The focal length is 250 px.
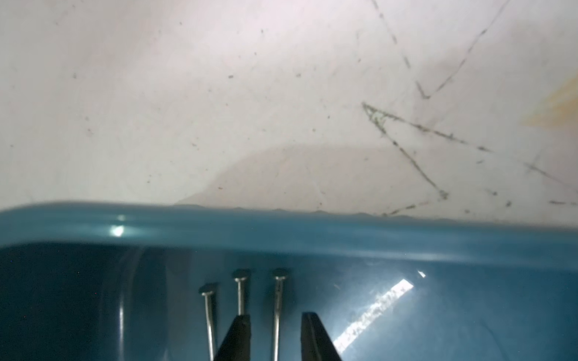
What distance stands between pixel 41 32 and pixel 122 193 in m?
0.068

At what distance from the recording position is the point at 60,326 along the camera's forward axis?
7.9 centimetres

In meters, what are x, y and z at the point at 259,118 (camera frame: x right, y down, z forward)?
(-0.012, -0.023, 0.101)

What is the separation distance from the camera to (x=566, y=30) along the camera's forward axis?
10.1cm

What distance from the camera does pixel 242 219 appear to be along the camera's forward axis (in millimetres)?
37

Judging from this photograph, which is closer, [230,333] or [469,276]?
[230,333]

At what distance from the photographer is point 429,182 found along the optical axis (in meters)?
0.104

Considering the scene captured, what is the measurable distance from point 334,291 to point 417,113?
7.5 cm

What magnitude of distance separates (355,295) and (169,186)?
8.9 cm

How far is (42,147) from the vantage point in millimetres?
101

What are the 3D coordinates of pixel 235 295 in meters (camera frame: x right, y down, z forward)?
(-0.023, 0.045, 0.103)

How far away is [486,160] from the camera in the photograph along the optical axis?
0.104 metres

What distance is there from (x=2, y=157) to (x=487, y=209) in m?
0.205

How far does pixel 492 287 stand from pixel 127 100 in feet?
0.544

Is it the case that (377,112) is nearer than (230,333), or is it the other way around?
(230,333)

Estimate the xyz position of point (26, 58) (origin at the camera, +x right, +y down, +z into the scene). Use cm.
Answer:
(-10.8, -4.7, 9.8)

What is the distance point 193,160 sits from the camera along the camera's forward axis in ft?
0.334

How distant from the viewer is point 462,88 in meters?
0.102

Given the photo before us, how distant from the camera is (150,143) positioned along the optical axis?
0.101m

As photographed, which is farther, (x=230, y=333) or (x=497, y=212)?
(x=497, y=212)

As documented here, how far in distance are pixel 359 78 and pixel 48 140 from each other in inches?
5.17
